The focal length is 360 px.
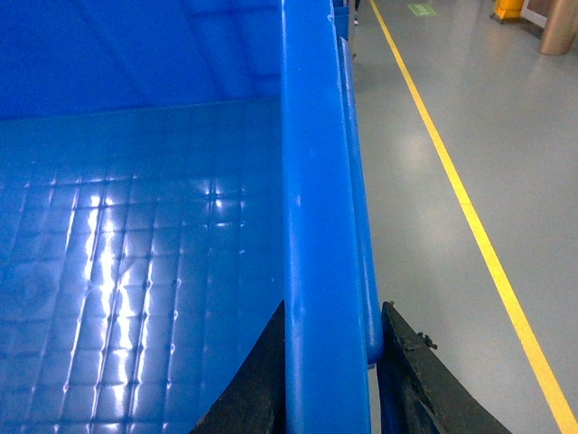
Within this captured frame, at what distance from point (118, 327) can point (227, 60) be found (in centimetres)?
19.6

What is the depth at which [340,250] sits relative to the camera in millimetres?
76

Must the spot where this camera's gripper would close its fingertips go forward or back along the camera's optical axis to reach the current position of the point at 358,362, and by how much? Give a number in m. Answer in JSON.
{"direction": "back", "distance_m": 0.025}

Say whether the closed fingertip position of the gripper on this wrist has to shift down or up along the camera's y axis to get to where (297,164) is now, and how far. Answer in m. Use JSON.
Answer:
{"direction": "up", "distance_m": 0.037}

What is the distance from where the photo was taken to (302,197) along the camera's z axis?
0.262ft

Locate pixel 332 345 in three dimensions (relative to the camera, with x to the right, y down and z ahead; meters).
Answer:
(0.007, 0.024, 0.070)

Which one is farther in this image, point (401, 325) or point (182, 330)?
point (182, 330)

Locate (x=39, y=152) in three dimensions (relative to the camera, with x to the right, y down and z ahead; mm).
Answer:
(-206, -58, 290)

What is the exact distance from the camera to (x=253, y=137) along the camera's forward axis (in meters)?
0.277

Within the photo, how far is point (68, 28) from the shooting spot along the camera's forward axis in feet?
0.751

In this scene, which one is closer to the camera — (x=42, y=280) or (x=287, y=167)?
(x=287, y=167)

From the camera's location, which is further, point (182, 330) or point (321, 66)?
point (182, 330)

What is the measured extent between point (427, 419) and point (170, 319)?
7.98 inches

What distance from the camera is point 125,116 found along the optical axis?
0.995 feet

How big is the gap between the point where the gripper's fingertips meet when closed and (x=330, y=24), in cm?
7.9

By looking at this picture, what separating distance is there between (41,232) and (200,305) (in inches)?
5.43

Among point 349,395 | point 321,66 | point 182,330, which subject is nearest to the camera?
point 349,395

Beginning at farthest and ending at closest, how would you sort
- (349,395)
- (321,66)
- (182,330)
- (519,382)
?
(519,382)
(182,330)
(321,66)
(349,395)

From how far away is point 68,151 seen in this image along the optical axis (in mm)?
289

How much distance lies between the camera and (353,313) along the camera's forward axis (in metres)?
0.074

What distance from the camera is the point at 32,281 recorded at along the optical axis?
25.4 cm

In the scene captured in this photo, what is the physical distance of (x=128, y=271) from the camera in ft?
0.819

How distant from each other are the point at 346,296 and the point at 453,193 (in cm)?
173.6

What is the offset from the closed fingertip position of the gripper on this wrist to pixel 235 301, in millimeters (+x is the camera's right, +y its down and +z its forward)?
(-48, 27, 131)

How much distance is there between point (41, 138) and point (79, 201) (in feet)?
0.243

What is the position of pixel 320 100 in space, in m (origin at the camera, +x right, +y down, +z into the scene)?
(0.006, -0.031, 0.091)

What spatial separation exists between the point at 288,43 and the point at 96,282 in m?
0.220
